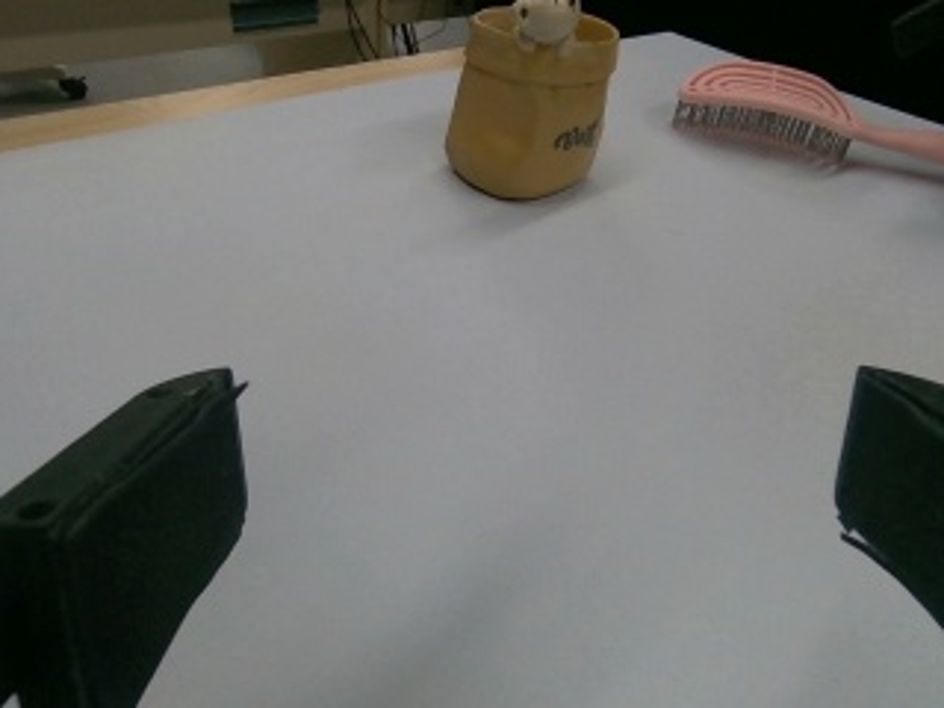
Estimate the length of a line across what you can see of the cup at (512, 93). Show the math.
Real span ≈ 7.4 cm
Edge pixels: (457, 82), (601, 113)
Apparent span = √((601 - 457)² + (113 - 82)²) = 147 px
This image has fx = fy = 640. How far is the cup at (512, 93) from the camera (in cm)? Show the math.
Depth = focal length × real span / apparent span = 640 × 7.4 / 147 = 32.2 cm
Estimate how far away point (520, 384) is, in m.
0.230
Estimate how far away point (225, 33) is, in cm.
137.5
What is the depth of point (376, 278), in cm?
27.1
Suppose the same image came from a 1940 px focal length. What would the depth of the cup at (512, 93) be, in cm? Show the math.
Depth = focal length × real span / apparent span = 1940 × 7.4 / 147 = 97.7 cm
